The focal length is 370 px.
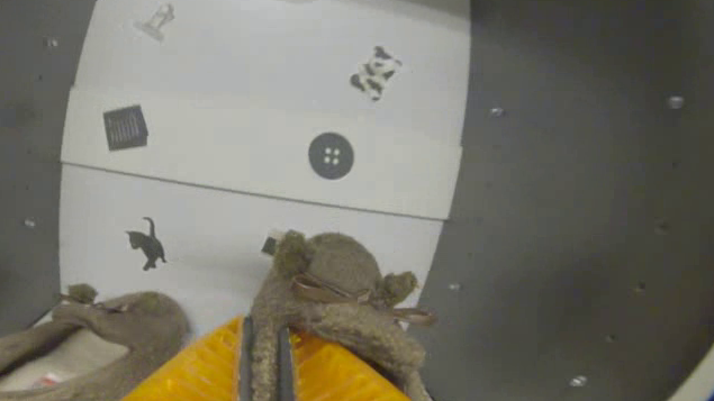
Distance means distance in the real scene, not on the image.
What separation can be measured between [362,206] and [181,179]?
153 mm

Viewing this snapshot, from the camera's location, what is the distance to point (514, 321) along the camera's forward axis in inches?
8.39

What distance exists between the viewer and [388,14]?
0.977 feet

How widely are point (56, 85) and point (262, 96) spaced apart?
0.174 m

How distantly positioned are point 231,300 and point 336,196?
14.0cm

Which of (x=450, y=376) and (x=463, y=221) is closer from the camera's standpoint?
(x=450, y=376)

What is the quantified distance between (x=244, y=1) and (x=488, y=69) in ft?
0.725

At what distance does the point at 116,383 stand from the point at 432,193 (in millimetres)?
289

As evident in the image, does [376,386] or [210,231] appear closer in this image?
[376,386]

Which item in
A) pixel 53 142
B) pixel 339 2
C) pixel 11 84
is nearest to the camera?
pixel 11 84

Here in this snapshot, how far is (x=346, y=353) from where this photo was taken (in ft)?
0.411

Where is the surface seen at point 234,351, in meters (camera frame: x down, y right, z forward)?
(0.062, -0.040, 0.116)

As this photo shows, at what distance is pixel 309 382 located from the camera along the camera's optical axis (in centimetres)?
10.2

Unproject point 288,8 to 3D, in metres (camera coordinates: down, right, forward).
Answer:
(-0.190, -0.049, 0.275)

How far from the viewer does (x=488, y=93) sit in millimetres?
291

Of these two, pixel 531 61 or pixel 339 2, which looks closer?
pixel 531 61

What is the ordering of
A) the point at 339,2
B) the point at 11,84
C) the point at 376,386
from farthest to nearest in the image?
the point at 339,2
the point at 11,84
the point at 376,386

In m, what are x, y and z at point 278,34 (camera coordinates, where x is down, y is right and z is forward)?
(-0.161, -0.059, 0.276)

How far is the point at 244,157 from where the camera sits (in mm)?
283

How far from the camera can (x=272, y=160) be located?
0.288 metres

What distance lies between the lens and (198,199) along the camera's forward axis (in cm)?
27.8

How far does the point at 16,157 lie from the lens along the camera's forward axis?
0.572 ft

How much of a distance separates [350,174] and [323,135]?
0.142 ft
